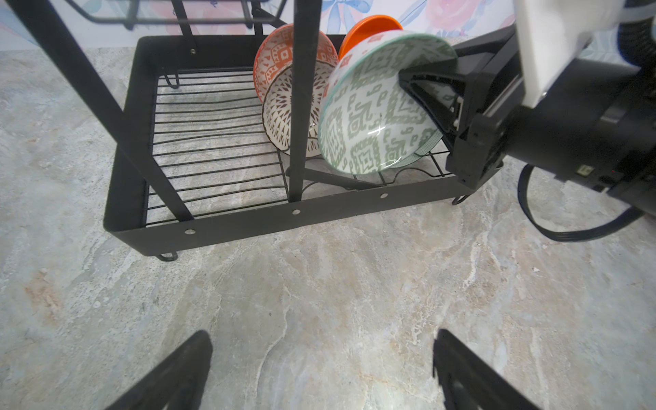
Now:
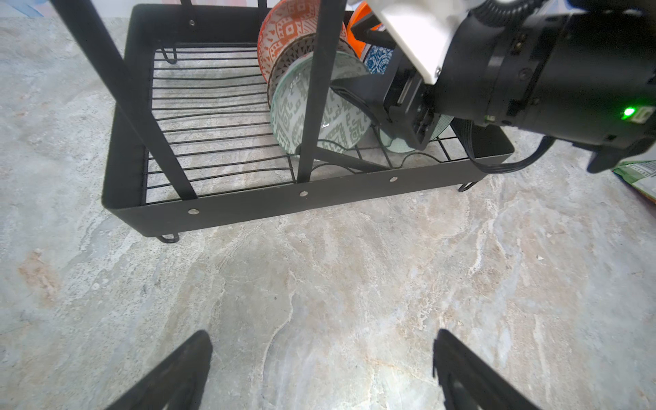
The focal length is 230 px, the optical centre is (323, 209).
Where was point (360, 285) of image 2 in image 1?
[353, 300]
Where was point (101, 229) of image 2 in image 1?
[103, 248]
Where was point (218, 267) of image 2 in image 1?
[214, 284]
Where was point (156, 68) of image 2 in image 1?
[159, 93]
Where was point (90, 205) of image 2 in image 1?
[94, 225]
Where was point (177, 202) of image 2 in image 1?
[174, 223]
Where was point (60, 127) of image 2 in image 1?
[68, 152]
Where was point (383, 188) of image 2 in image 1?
[373, 205]
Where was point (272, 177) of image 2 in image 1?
[268, 194]
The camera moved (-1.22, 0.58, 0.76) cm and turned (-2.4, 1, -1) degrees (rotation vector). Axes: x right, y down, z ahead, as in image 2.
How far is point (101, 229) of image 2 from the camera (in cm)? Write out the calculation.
Match in image 1: (103, 248)
Lens distortion: small
With the camera's turn undone = (103, 248) rotated by (2.4, -1, 1) degrees = (96, 235)
Parallax in y = 235 - 229 = 6 px, too small to triangulate
Estimated depth ≈ 23.1 cm
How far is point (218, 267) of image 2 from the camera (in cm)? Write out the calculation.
Match in image 1: (214, 284)
Lens distortion: small
With the camera's turn undone = (214, 284) rotated by (2.4, -1, 1) degrees = (209, 272)
Parallax in x = 209 - 218 = -9 px, too small to triangulate
Estimated depth ≈ 23.2 cm
